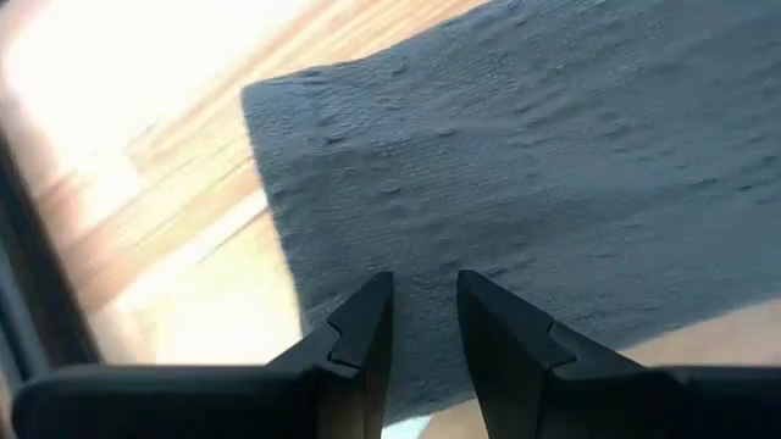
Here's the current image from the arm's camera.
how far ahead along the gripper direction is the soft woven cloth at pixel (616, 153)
~0.022 m

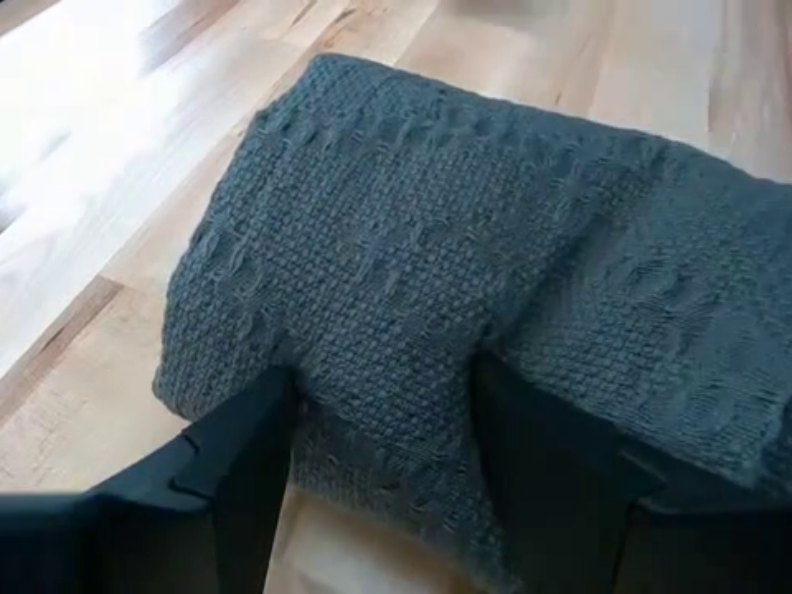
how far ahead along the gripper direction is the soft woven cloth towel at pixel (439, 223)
~0.020 m

